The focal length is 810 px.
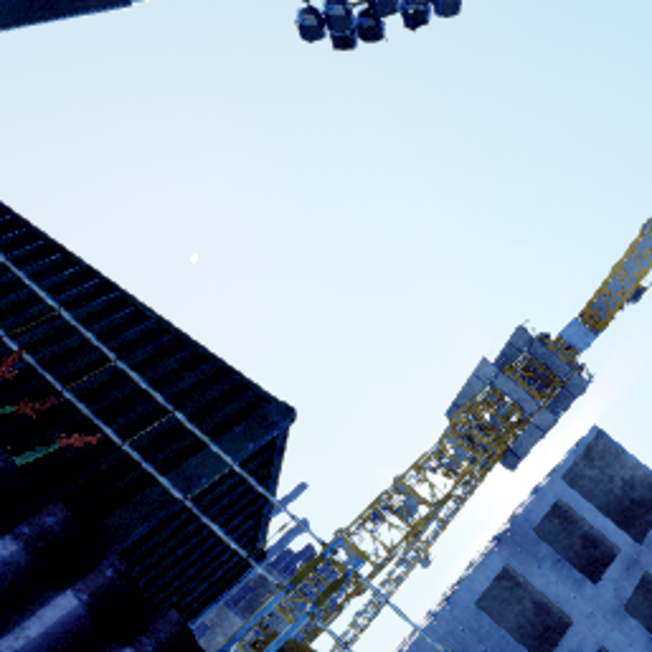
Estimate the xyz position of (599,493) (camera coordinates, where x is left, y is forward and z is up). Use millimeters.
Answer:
(-11522, 32331, -7087)

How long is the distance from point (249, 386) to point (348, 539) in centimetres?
3416

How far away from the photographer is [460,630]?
23.0 m

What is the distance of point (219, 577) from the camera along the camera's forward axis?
8.46 metres

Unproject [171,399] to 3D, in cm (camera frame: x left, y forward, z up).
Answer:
(135, 741, -72)

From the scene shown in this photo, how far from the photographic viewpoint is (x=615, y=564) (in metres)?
26.6

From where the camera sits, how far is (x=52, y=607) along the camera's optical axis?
466 centimetres

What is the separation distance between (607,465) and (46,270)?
27785 millimetres

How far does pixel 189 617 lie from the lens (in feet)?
26.9

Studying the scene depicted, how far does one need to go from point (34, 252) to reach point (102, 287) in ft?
2.60

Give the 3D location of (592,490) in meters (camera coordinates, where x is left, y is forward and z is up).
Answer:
(-11.26, 32.53, -7.02)

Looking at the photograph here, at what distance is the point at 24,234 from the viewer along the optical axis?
881 centimetres

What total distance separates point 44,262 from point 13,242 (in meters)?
0.42

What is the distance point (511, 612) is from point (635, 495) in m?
8.14

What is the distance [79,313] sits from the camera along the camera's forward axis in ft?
26.4

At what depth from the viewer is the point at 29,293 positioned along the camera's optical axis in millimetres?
8147

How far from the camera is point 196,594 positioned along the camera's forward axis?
8.23 meters
